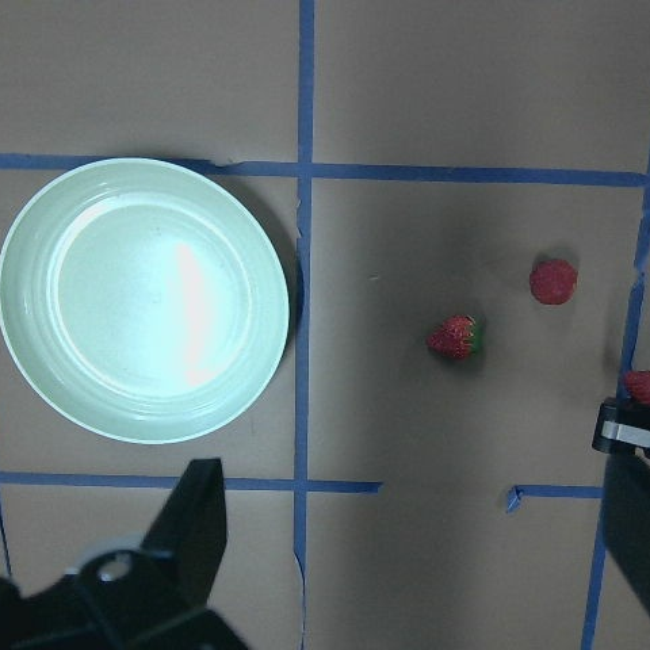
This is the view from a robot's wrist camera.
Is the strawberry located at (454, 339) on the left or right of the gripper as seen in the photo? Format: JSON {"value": "right"}
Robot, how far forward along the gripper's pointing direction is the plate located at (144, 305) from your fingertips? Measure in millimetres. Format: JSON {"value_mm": 285}
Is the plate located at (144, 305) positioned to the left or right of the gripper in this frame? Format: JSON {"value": "left"}
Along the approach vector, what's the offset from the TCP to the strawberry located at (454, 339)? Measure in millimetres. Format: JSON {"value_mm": 269}
